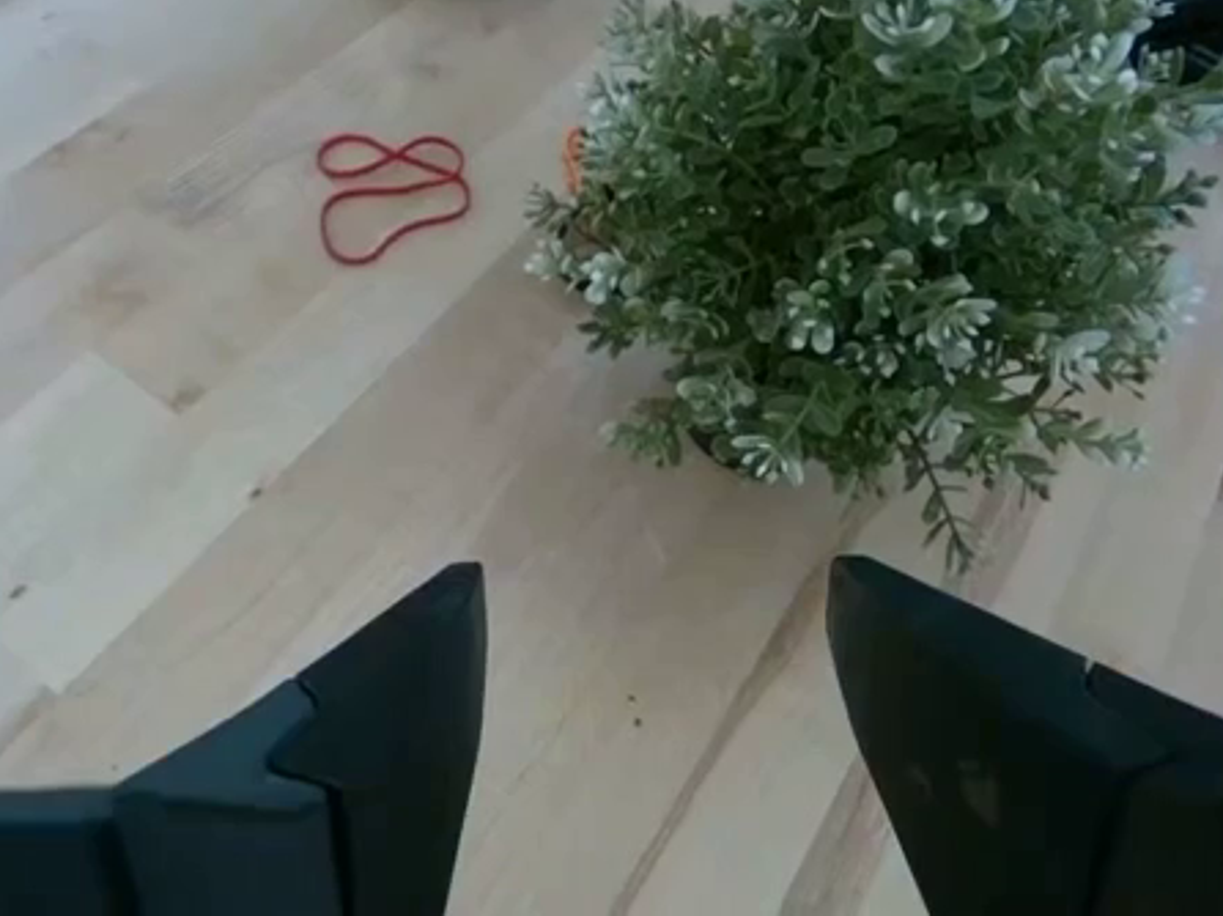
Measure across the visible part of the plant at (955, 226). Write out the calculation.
Physical size ≈ 14.7 cm
Edges: (588, 115), (1176, 294)
Size in the image = √((1176 − 588)² + (294 − 115)²) = 615 px
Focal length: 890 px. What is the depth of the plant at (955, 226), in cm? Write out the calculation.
Distance from the camera = focal length × physical size ÷ size in the image = 890 × 14.7 ÷ 615 = 21.3 cm
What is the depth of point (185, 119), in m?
0.407
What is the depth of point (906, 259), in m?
0.206
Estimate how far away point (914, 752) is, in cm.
8.5
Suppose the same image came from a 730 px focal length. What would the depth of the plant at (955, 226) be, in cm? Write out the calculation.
Distance from the camera = focal length × physical size ÷ size in the image = 730 × 14.7 ÷ 615 = 17.4 cm
